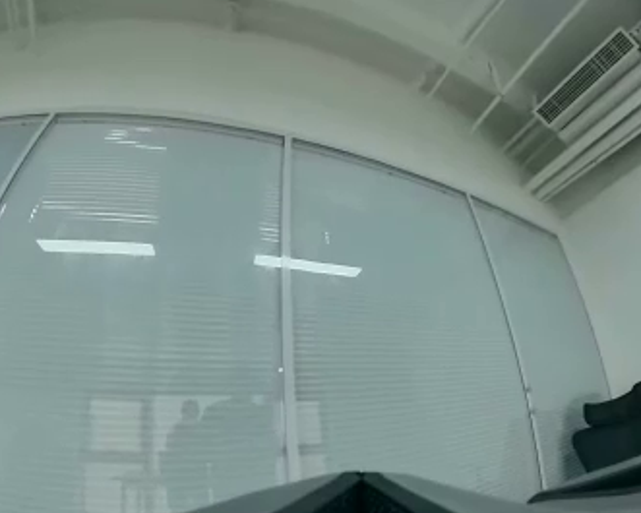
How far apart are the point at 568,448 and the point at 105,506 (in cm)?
178.6

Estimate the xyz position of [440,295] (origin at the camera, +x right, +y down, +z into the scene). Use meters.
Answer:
(0.477, 0.143, 1.096)

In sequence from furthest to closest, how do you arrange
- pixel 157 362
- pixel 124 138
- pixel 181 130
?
pixel 181 130
pixel 124 138
pixel 157 362

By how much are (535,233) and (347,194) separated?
1.425 m

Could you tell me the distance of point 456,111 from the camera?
226.5 centimetres

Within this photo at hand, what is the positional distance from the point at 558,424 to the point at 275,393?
1314 millimetres

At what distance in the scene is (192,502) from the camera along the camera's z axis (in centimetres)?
50.6

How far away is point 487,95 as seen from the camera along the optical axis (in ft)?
6.912

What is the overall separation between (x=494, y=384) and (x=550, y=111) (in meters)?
1.868

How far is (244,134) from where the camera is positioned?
1244mm

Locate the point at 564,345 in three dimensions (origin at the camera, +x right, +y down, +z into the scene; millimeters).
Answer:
(1348, 432, 1239)

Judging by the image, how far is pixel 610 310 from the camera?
4.721ft

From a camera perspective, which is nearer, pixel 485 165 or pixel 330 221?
pixel 330 221

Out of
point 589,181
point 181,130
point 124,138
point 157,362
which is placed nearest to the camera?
point 157,362

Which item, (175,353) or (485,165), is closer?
(175,353)

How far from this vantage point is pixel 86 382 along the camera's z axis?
0.585 m

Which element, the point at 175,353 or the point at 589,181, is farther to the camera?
the point at 589,181

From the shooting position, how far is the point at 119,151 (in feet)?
3.269

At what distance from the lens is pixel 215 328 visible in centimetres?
77.1

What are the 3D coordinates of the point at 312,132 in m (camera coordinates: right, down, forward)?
(-0.042, -0.586, 1.388)

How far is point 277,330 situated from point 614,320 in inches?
86.68

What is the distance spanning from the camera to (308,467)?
2.068 feet

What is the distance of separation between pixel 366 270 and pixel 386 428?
54.8 centimetres
